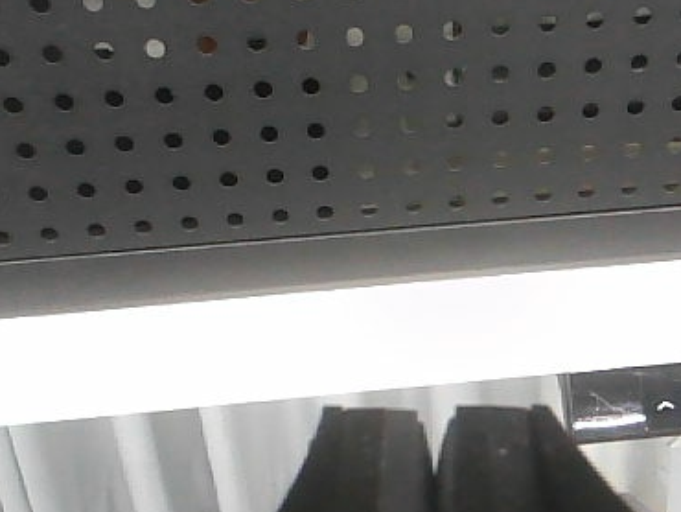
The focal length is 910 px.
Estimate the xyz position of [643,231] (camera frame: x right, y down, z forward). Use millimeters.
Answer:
(116, -9, 341)

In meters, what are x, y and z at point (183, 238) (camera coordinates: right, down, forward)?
(-0.057, -0.006, 0.341)

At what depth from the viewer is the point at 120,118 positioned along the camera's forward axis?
0.319 metres

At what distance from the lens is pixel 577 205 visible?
0.335m

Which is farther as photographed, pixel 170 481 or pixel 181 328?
pixel 170 481

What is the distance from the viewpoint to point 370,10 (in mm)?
300

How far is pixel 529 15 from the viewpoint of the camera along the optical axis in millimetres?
298

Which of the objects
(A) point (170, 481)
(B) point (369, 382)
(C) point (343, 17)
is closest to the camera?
(C) point (343, 17)

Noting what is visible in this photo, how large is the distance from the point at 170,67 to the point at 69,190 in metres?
0.059

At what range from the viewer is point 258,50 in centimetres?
30.8

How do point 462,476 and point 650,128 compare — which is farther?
point 650,128

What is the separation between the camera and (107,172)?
0.328 m

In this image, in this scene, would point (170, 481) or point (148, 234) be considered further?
point (170, 481)

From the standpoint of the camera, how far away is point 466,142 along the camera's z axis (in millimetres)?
323

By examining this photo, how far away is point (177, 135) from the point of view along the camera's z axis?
323mm

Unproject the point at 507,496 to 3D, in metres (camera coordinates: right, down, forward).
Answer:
(0.017, 0.024, 0.091)

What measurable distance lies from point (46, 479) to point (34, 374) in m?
0.977

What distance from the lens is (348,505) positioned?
0.297ft

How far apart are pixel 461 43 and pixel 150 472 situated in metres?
1.065

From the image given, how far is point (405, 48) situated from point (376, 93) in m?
0.019

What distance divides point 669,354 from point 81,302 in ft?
0.722

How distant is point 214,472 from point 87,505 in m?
0.195

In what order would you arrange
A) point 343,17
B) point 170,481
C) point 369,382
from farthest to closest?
point 170,481
point 369,382
point 343,17
